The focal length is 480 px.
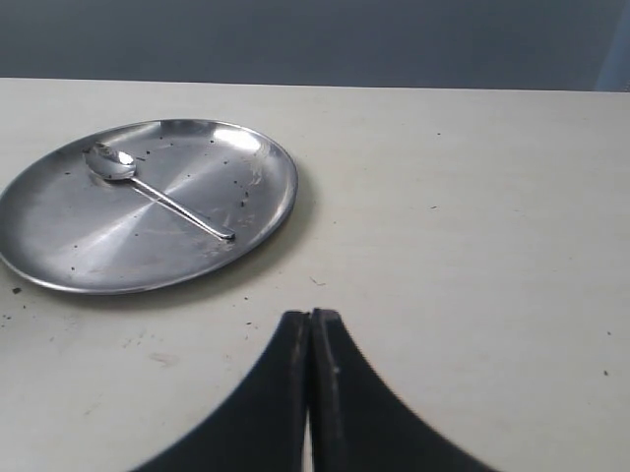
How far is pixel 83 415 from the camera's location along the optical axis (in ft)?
0.929

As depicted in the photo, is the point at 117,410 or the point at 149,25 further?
the point at 149,25

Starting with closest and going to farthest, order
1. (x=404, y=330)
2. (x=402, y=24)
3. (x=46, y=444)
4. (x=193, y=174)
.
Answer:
(x=46, y=444) → (x=404, y=330) → (x=193, y=174) → (x=402, y=24)

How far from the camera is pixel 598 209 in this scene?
433 mm

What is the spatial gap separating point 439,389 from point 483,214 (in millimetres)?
188

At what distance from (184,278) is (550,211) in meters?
0.317

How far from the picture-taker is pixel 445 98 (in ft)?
2.042

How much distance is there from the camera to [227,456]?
6.1cm

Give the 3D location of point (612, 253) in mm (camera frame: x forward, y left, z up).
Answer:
(388, -237, -28)

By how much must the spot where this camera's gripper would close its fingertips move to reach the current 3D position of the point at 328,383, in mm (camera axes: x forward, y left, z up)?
(-36, -3, 3)

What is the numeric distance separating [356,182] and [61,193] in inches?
10.91

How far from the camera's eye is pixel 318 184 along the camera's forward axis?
1.540 ft

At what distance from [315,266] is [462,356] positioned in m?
0.125

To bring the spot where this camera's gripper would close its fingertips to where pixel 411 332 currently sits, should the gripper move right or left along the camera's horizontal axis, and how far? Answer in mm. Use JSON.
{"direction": "right", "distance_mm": 66}

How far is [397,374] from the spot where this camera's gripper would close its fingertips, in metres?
0.200

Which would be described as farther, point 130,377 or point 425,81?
point 425,81

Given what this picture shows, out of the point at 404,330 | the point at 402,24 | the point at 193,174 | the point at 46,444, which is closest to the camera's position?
the point at 46,444

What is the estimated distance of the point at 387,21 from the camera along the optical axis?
2.824ft

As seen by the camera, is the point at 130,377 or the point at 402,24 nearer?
the point at 130,377

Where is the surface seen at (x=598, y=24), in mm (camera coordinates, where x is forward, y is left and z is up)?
(828, -480, 328)

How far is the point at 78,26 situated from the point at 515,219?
2.851 ft

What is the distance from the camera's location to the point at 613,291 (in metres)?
0.355

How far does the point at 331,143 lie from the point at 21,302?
325mm

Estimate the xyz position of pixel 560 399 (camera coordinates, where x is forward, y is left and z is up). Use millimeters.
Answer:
(287, -145, -107)

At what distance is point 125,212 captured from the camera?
43.2 cm

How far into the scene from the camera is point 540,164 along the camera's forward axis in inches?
19.46

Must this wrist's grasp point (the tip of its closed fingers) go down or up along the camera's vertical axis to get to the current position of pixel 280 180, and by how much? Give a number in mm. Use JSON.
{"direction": "up", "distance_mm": 67}
